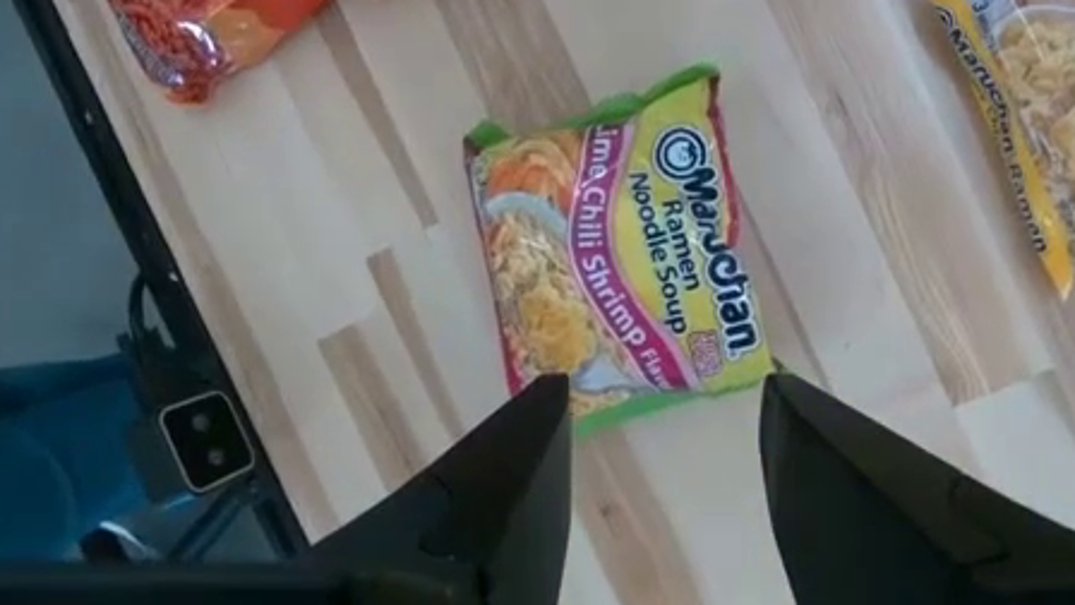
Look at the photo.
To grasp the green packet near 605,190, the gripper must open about 10.7 centimetres.
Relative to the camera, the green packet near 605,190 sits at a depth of 31.6 centimetres.
